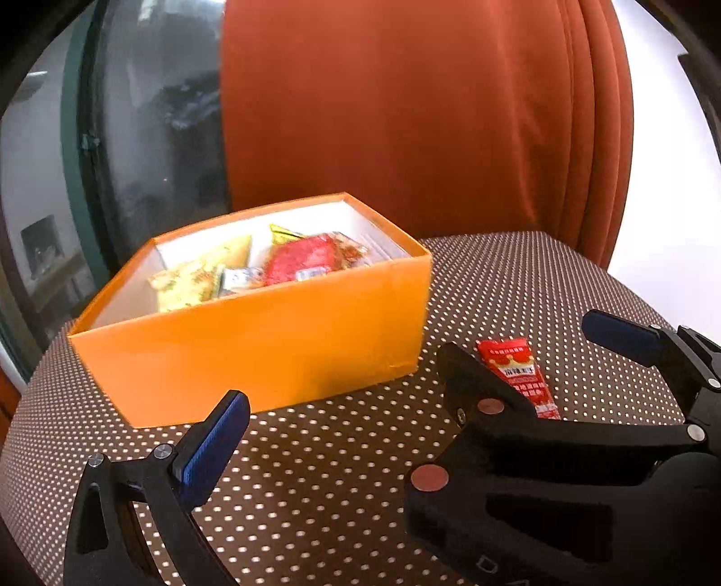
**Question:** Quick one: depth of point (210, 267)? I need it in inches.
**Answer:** 9.3 in

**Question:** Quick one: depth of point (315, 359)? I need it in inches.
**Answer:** 7.8 in

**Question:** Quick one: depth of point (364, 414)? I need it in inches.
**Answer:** 8.4 in

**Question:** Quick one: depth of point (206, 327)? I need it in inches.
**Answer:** 6.0 in

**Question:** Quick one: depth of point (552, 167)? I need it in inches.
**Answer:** 17.4 in

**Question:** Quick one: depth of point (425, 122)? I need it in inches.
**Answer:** 14.8 in

